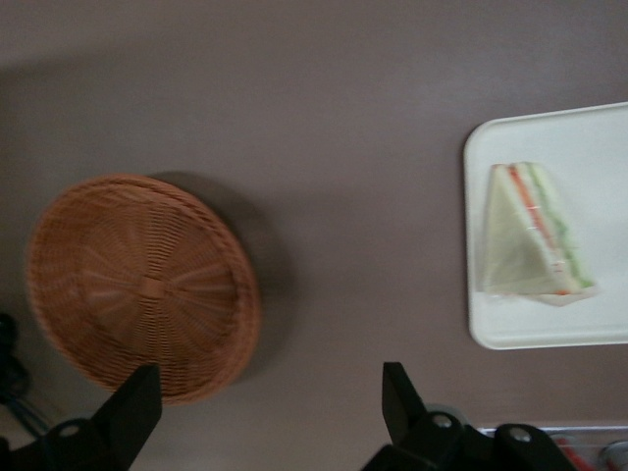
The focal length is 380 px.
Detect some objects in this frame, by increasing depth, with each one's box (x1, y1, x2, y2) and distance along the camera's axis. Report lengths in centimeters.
white tray: [464, 102, 628, 349]; 39.5 cm
brown wicker basket: [27, 175, 261, 404]; 49.1 cm

